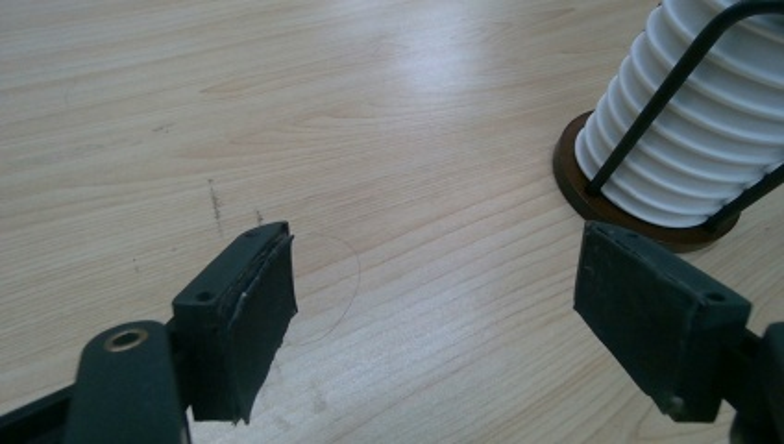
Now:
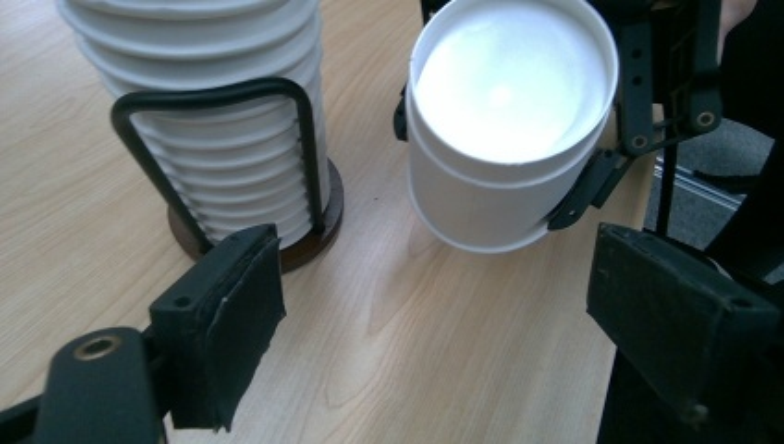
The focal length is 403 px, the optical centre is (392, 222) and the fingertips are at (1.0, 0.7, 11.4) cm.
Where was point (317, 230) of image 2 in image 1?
[707, 227]
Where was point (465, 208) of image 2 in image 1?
out of view
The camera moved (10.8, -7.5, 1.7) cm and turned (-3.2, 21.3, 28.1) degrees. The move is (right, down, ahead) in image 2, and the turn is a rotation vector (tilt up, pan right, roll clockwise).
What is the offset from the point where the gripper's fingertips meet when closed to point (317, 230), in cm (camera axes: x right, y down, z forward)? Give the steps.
Same point in image 1: (707, 227)
Lens distortion: small
Corrected for the turn = (707, 227) rotated by (3.2, -21.3, -28.1) degrees = (487, 114)
Disparity in x = 487 - 317 = 170 px
Pixels from centre = 487 - 392 = 95 px
Depth = (focal length · move right - pixels from centre · move ahead) / disparity = (403 · 10.8 - 95 · 1.7) / 170 = (4352.4 - 161.5) / 170 = 4190.9 / 170 = 24.7 cm
Right of the camera = (x - centre x) · depth / focal length = (317 - 392) · 24.7 / 403 = -4.6 cm
Down from the camera = (y - centre y) · depth / focal length = (230 - 222) · 24.7 / 403 = 0.5 cm
Offset = (right, down, depth) - fingertips = (-4.6, 0.5, 24.7) - (1.0, 0.7, 11.4) = (-5.6, -0.2, 13.3) cm
Between the fingers? no
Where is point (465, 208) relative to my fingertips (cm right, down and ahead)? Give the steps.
Same point in image 1: out of view, so can't triangulate
Depth by eye ≈ 14.0 cm
Right of the camera = (x - centre x) · depth / focal length = (465 - 392) · 14.0 / 403 = 2.5 cm
Down from the camera = (y - centre y) · depth / focal length = (208 - 222) · 14.0 / 403 = -0.5 cm
Offset = (right, down, depth) - fingertips = (2.5, -0.5, 14.0) - (1.0, 0.7, 11.4) = (1.5, -1.2, 2.6) cm
Between the fingers? no
